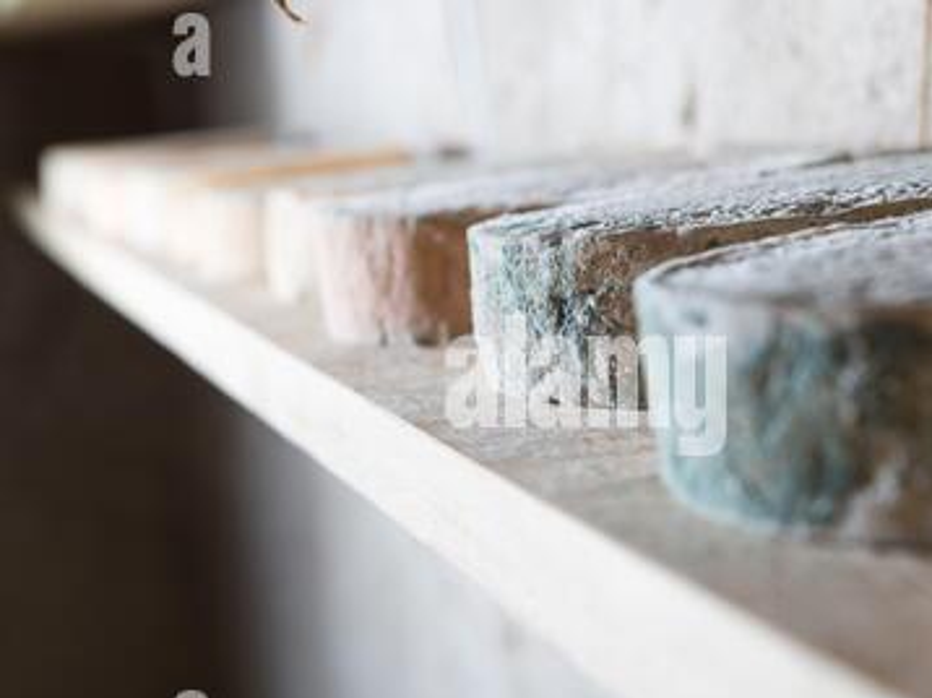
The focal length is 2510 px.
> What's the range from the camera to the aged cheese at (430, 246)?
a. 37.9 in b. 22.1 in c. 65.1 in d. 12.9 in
a
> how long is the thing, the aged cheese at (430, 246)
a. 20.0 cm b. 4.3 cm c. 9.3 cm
a
